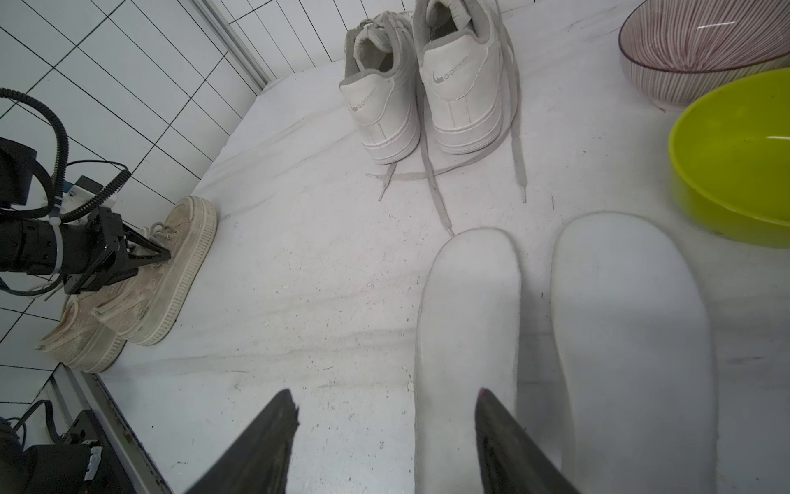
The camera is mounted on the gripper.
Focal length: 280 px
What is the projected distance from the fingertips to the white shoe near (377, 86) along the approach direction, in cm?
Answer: 27.9 centimetres
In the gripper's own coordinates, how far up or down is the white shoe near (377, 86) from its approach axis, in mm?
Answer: Up by 99 millimetres
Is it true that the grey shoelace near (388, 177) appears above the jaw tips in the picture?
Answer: Yes
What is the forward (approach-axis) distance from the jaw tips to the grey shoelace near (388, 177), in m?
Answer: 0.308 metres
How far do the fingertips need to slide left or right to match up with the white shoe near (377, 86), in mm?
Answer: Left by 11 millimetres
